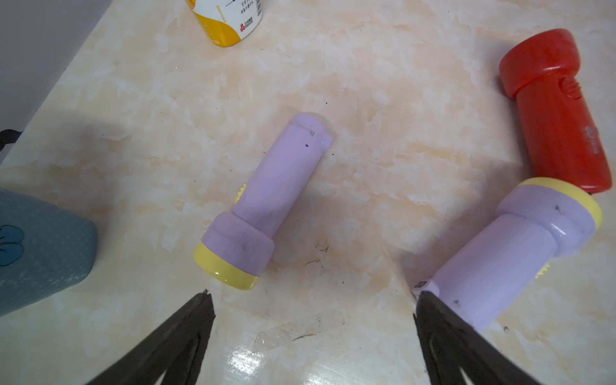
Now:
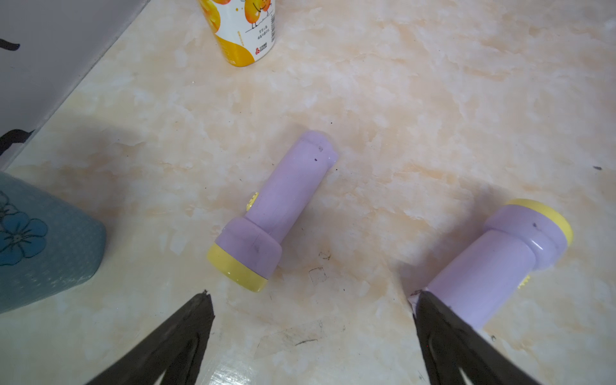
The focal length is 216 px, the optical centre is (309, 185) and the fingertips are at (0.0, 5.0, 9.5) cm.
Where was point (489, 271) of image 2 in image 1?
[503, 260]
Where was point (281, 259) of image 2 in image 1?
[274, 253]
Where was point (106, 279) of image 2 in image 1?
[101, 279]
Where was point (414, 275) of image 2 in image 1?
[419, 265]
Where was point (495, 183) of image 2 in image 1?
[511, 160]
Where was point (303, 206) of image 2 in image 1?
[296, 196]
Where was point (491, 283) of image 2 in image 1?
[504, 273]
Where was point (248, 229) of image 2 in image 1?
[234, 225]
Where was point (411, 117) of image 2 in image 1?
[416, 91]
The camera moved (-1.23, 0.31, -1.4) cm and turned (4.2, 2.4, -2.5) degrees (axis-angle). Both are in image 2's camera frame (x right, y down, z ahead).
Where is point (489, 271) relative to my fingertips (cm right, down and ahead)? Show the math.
Match in image 1: (503, 260)
Lens distortion: small, but non-square pixels can throw off triangulation
Depth ≈ 14.7 cm
Right of the camera ≈ 12.3 cm
Down from the camera ≈ 5.5 cm
Offset = (right, down, depth) − fingertips = (12.3, 5.5, 14.7) − (0.0, 5.0, 9.5) = (12.3, 0.5, 5.2) cm
Is that point where the fingertips would close? no
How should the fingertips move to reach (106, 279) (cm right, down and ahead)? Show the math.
Match in image 1: (101, 279)
Lens distortion: small
Without the rotation = (101, 279) rotated by (-4.2, -2.4, 2.5) degrees = (70, 293)
Parallax in x = 70 − 106 = -36 px
Pixels from centre = 70 − 309 = -239 px
Depth = (focal length × move right − pixels from centre × move ahead) ÷ parallax = (216 × (-1.23) − (-239) × (-1.4)) ÷ (-36) = (-265.68 − 334.6) ÷ (-36) = -600.28 ÷ (-36) = 16.7 cm
Right of the camera ≈ -15.8 cm
Down from the camera ≈ 6.9 cm
Offset = (right, down, depth) − fingertips = (-15.8, 6.9, 16.7) − (0.0, 5.0, 9.5) = (-15.8, 1.9, 7.2) cm
Is that point where the fingertips would close? no
